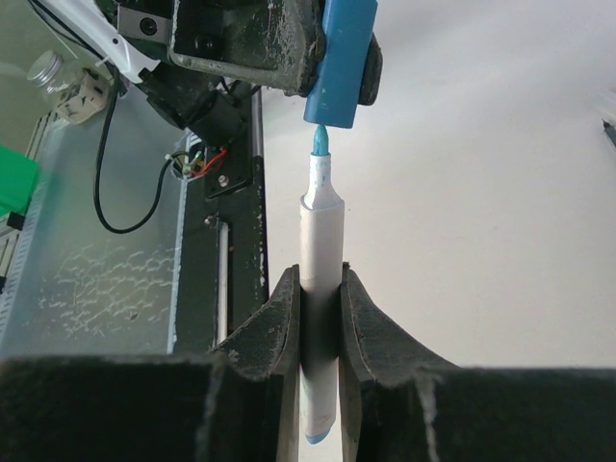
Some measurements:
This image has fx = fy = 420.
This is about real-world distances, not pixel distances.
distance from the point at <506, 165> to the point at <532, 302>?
Around 0.130 m, point to point.

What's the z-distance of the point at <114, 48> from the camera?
0.427 m or so.

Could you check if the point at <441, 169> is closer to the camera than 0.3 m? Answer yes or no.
No.

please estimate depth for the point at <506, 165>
Maybe 0.370 m.

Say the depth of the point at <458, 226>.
0.367 m from the camera.

